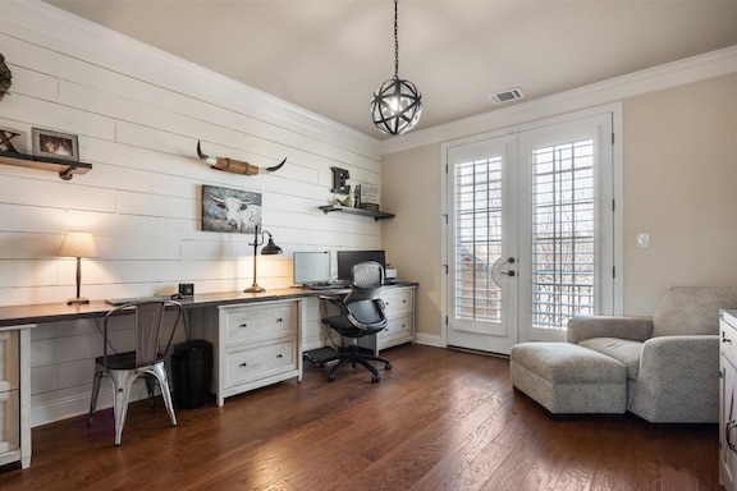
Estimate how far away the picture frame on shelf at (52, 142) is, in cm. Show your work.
Opposite edges: (31, 140), (79, 148)
Actual span ≈ 31.5 cm
Span in the image = √((79 - 31)² + (148 - 140)²) = 49 px
Focal length ≈ 390 px
Depth = focal length × actual span / span in the image = 390 × 31.5 / 49 = 250.7 cm
